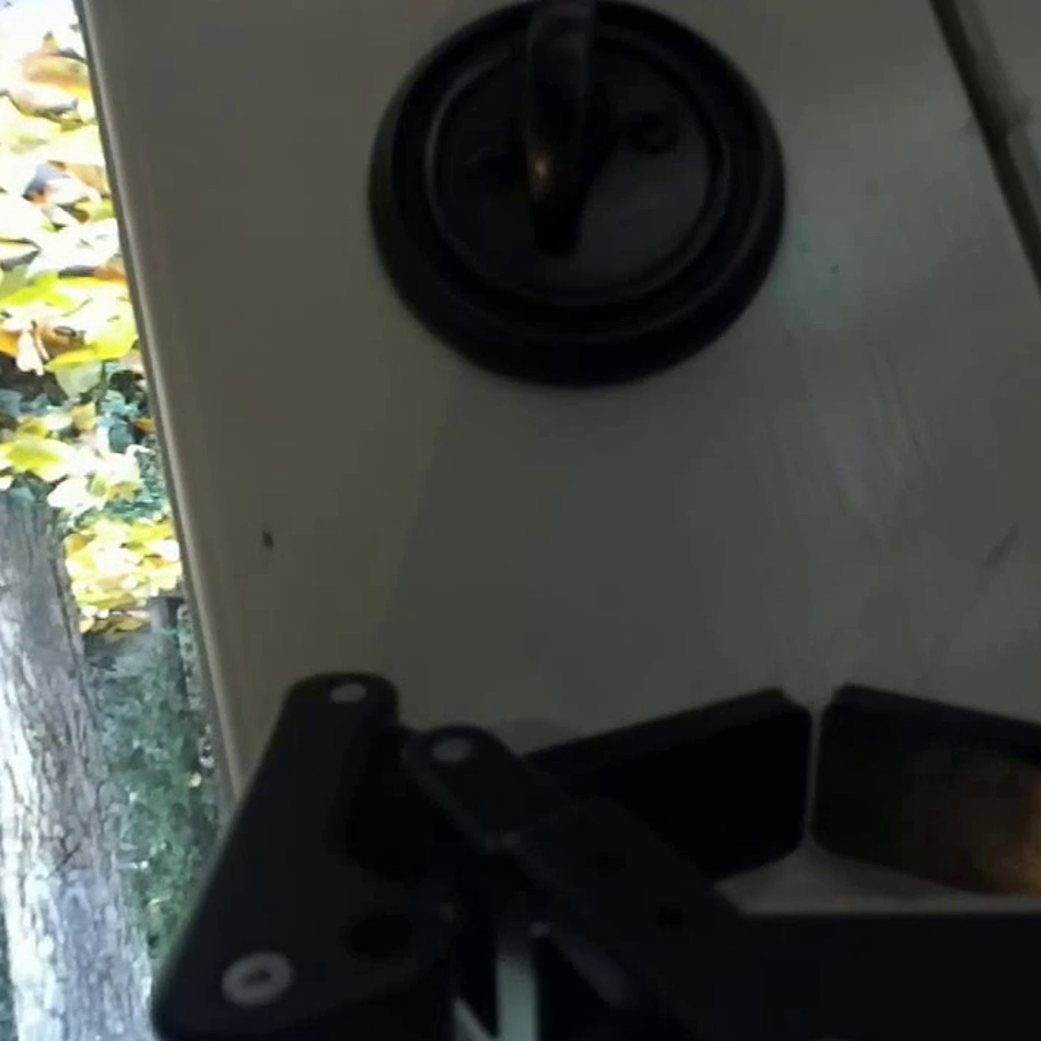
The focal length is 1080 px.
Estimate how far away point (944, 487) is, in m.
0.147
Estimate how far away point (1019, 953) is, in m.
0.090
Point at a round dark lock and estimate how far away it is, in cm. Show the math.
Location: (576, 159)
Endpoints: (370, 192), (782, 192)
Span in pixels = 782 − 370 = 412 px
Actual span ≈ 5.7 cm
Depth = focal length × actual span / span in pixels = 1080 × 5.7 / 412 = 14.9 cm
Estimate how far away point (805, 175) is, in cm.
15.6
